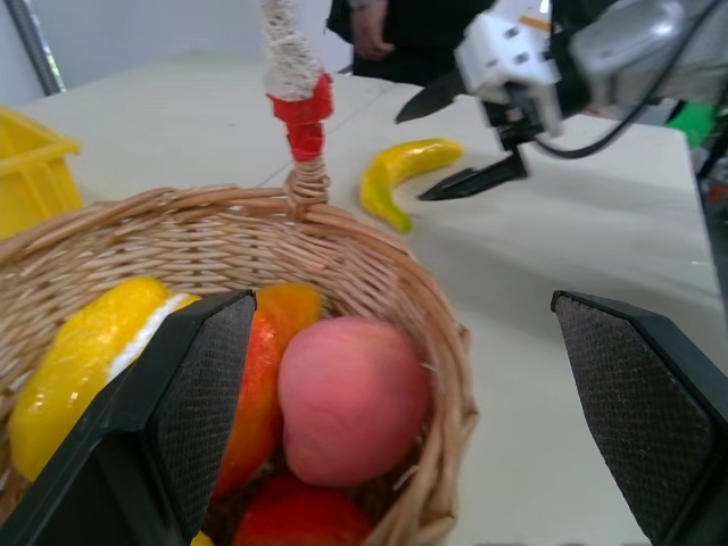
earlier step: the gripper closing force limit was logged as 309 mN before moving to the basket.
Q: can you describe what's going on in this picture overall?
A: a wicker basket holding colorful fruit, some of it yellow, orange, pink and red, sits on a pale table between the dark gripper fingers. a banana lies on the table behind it, near a second robot arm's gripper. there's also a yellow bin at the left edge and part of a person in the background.
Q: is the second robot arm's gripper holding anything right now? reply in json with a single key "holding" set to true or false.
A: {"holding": false}
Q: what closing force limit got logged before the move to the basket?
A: the closing force limit was logged as 309 mN.
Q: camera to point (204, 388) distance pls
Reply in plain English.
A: About 74 millimeters from the camera.
